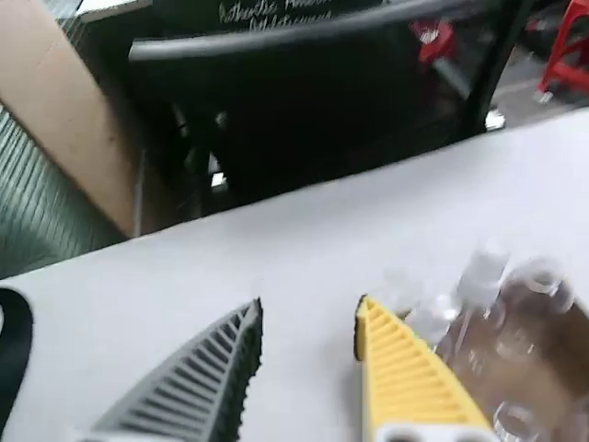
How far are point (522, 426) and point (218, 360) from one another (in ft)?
0.949

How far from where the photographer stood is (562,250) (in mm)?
390

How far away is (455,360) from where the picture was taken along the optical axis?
32.8 cm

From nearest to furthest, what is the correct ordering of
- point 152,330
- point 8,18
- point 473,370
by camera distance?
point 473,370 → point 152,330 → point 8,18

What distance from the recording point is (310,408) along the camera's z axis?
0.330 meters

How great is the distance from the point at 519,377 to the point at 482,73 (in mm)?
489

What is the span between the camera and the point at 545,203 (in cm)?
42.5

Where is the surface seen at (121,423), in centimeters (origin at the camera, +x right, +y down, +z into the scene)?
(-3.2, 3.6, 7.5)

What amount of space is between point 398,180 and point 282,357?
0.765 ft

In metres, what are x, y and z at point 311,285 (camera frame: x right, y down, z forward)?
(0.015, 0.061, 0.399)

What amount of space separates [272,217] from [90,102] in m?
1.003

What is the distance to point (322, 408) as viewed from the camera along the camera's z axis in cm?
32.8

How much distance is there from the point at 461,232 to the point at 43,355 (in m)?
0.428

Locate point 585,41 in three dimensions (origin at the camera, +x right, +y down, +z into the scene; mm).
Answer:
(1166, -724, 1658)

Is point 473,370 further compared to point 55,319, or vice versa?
point 55,319

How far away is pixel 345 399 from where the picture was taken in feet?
1.077

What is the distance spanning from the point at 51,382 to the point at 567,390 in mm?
439

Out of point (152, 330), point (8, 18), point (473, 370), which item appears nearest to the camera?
point (473, 370)

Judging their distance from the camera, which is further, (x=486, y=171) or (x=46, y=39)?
(x=46, y=39)

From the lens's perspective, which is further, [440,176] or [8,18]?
[8,18]

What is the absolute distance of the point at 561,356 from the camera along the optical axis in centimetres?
31.3

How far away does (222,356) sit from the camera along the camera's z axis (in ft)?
0.312

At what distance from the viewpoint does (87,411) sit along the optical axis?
36.6 centimetres
